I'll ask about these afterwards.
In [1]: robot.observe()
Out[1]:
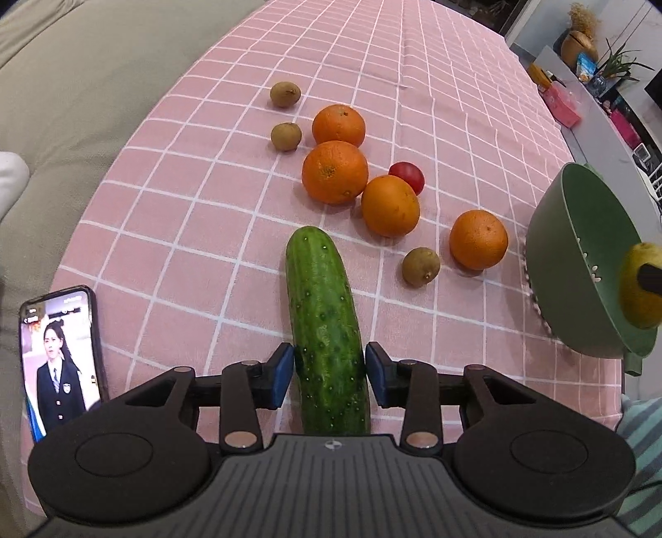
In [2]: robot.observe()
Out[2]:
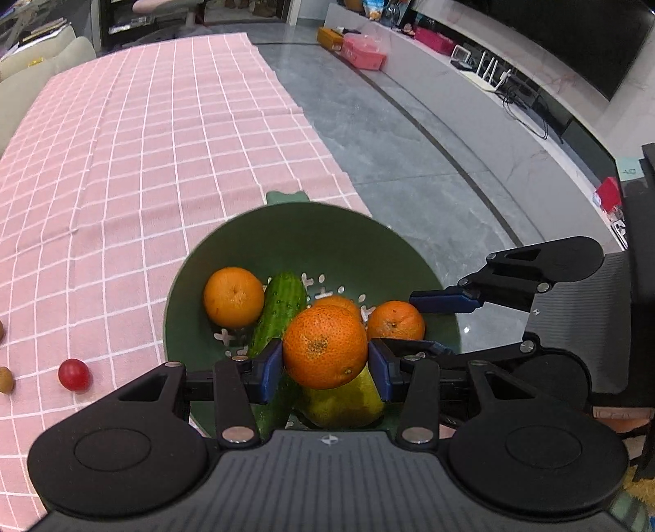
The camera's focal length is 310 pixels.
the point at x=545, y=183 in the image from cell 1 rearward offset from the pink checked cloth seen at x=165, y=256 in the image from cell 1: 13.8 centimeters
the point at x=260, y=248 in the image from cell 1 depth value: 19.8 centimeters
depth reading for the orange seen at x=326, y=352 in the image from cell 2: 12.9 centimeters
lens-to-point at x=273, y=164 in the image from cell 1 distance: 22.6 centimeters
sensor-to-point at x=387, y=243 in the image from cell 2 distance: 23.9 centimeters
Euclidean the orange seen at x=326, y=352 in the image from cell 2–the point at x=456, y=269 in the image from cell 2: 84.4 centimeters
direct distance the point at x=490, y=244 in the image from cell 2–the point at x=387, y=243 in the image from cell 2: 90.7 centimeters
